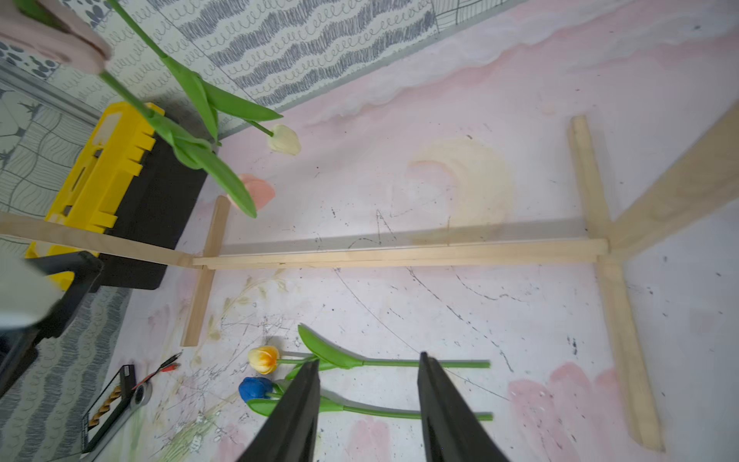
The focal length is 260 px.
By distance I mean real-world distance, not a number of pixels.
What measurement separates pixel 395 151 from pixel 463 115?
103mm

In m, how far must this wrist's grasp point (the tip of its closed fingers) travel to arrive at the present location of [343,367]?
0.253

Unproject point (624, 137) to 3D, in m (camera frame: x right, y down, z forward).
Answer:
(0.267, -0.085, 0.266)

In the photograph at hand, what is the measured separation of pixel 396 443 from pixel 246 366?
250 millimetres

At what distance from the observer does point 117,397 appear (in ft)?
1.635

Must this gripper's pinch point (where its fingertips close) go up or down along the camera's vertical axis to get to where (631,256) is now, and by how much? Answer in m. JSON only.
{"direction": "up", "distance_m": 0.029}

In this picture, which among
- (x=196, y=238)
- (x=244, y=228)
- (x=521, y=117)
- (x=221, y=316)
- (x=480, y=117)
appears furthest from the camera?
(x=196, y=238)

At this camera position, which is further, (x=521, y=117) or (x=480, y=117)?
(x=480, y=117)

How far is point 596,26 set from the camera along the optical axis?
0.315 meters

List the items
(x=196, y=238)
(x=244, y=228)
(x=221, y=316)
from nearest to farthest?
(x=221, y=316) < (x=244, y=228) < (x=196, y=238)

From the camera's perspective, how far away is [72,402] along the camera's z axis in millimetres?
557

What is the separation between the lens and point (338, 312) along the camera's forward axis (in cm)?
35.5

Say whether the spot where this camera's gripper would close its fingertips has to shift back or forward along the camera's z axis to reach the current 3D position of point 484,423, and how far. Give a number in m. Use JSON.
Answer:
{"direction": "forward", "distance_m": 0.151}

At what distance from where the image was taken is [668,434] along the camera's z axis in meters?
0.195

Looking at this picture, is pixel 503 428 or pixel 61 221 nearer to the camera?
pixel 503 428

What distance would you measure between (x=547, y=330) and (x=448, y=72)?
348mm

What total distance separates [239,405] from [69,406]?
0.491 meters

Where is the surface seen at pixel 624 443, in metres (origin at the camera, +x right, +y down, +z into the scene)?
(0.203, 0.160, 0.203)

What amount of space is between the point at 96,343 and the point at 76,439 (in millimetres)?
179

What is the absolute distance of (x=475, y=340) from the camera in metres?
0.271

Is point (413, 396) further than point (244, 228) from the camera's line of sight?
No

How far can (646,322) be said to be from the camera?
21.8 cm

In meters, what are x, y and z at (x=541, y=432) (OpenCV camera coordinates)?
(0.154, 0.169, 0.227)

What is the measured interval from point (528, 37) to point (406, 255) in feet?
1.081

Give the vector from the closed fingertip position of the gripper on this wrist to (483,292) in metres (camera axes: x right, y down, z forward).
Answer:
(0.127, 0.017, 0.186)

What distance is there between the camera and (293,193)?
1.547 feet

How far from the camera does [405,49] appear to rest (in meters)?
0.474
